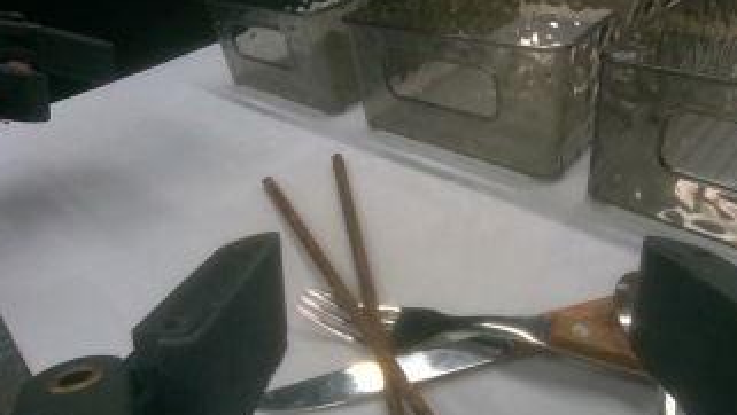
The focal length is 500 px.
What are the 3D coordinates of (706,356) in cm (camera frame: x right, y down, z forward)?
(4.6, 2.0, 6.3)

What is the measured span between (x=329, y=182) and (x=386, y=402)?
162mm

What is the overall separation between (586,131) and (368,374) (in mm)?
187

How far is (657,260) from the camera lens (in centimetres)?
7.4

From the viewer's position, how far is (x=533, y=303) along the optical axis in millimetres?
207

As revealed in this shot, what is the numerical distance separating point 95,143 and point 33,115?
178 mm

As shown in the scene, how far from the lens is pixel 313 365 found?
0.202 metres

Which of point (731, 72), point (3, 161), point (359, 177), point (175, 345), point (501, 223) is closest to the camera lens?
point (175, 345)

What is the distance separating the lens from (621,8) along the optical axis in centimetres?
25.9

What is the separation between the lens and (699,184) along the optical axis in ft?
0.671

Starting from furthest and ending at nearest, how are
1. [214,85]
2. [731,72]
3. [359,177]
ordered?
[214,85], [731,72], [359,177]

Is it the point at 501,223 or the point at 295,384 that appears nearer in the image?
the point at 295,384

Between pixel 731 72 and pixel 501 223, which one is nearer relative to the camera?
pixel 501 223

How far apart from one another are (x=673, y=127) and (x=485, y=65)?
0.096 meters

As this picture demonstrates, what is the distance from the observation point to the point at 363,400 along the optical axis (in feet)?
0.610

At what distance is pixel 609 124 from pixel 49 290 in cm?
29.5

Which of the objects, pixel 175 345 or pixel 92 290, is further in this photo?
pixel 92 290

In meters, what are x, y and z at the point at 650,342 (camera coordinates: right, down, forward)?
(0.047, 0.022, 0.077)

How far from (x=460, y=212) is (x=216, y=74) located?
13.28 inches

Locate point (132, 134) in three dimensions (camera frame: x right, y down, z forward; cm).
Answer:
(-18.9, -5.9, 42.2)

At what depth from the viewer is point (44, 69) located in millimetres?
313

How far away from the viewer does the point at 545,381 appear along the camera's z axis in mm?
177

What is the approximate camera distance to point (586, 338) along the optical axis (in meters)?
0.165
